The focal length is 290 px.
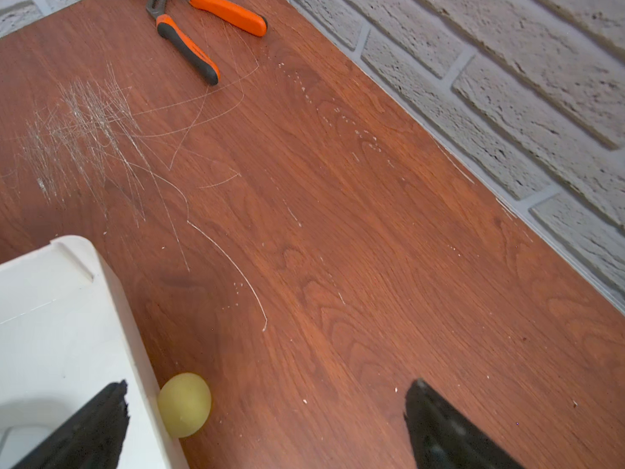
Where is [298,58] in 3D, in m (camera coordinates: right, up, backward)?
(-0.021, 0.206, -0.362)

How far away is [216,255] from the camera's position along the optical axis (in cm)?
25.1

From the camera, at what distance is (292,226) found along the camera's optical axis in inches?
10.89

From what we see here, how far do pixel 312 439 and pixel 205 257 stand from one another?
6.40 inches

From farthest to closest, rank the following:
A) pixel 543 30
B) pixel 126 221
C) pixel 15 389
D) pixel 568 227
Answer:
pixel 568 227, pixel 543 30, pixel 126 221, pixel 15 389

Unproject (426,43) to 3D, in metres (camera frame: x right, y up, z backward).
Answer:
(0.117, 0.189, -0.327)

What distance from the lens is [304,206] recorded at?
287 millimetres

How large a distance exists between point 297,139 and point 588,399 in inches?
13.50

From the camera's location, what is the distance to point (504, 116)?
0.320 meters

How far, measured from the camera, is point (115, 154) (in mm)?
264

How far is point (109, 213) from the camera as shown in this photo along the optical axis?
0.243 meters

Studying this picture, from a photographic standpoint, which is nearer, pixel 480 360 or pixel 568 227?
pixel 480 360

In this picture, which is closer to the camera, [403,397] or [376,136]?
[403,397]

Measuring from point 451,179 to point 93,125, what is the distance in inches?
15.43

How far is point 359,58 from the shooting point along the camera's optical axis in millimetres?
378

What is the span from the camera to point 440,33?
316mm

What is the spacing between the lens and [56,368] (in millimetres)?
185

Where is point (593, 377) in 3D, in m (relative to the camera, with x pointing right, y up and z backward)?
(0.244, -0.118, -0.294)

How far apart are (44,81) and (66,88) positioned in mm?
29

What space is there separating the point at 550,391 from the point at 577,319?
7.6cm

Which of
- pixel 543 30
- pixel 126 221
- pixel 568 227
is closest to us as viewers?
pixel 126 221

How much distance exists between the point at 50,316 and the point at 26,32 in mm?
339

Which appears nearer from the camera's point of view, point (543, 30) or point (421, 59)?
point (543, 30)
